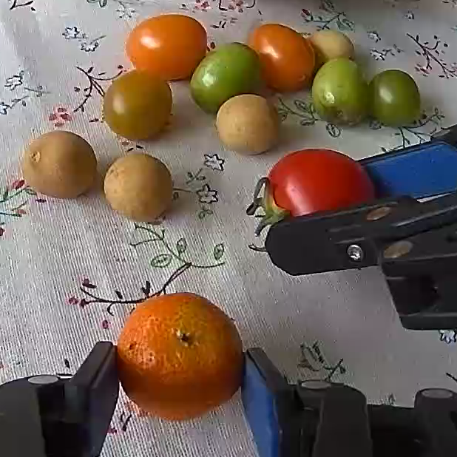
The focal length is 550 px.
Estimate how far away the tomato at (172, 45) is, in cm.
25.3
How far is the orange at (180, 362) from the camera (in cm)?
14.8
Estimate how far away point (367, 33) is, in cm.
28.8
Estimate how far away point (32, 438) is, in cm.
8.2
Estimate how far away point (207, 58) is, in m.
0.234
